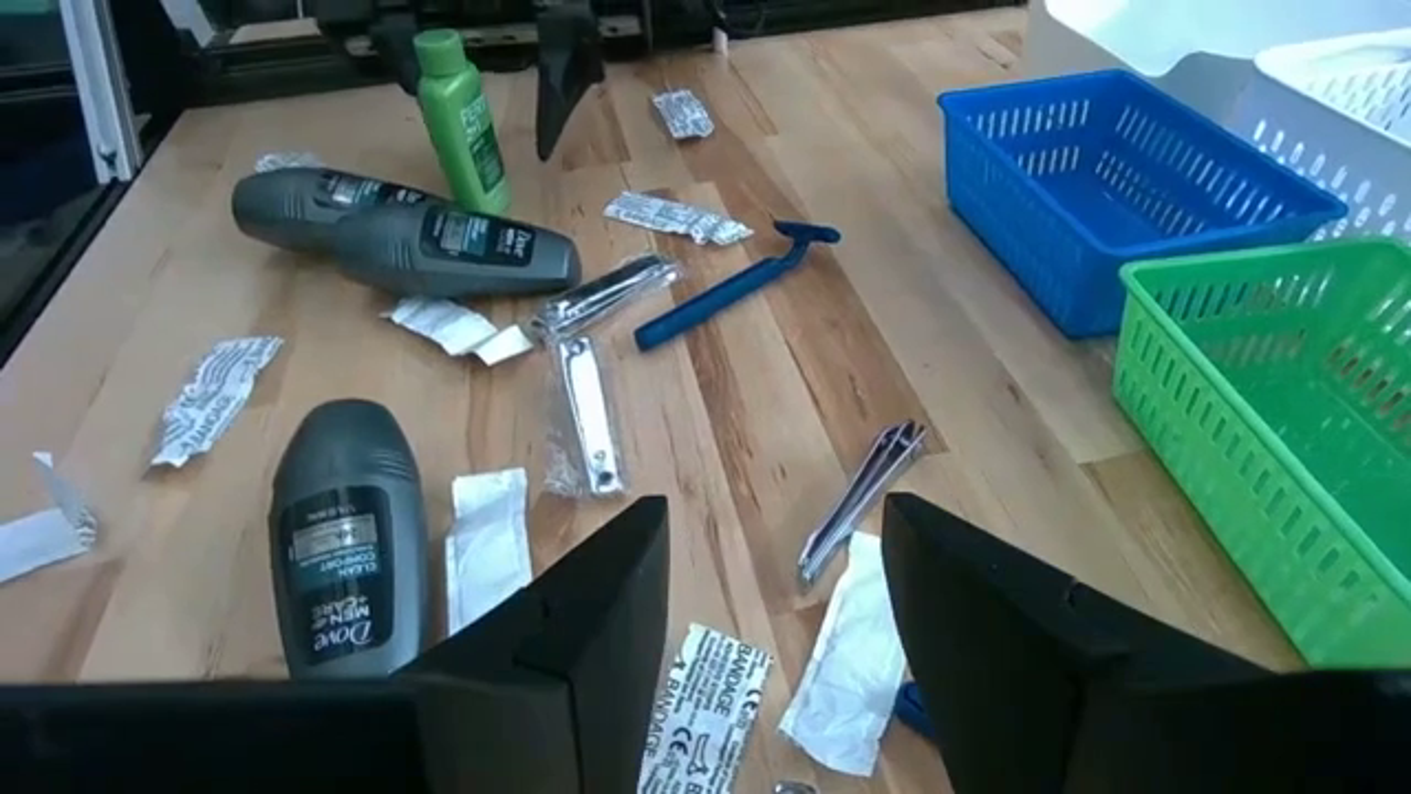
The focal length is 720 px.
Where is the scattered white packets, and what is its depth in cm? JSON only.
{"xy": [475, 541], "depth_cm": 24.4}
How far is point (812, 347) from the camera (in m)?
0.324
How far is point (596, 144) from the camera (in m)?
0.467
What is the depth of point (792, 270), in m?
0.364
